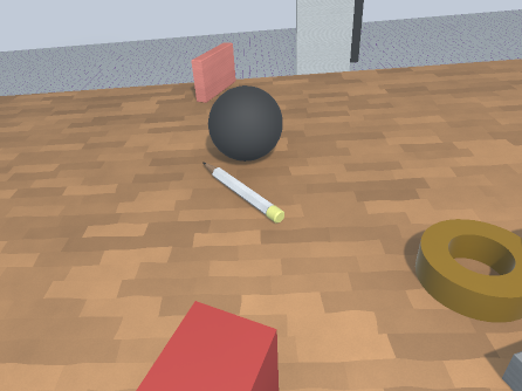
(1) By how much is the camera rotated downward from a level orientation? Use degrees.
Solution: 36
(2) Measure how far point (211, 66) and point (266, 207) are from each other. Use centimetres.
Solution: 25.7
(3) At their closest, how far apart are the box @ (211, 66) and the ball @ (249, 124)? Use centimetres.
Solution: 11.5
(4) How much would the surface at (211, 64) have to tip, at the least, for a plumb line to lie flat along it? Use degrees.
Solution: 0
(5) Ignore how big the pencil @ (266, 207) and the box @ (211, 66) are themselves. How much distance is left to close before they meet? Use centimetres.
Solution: 15.4
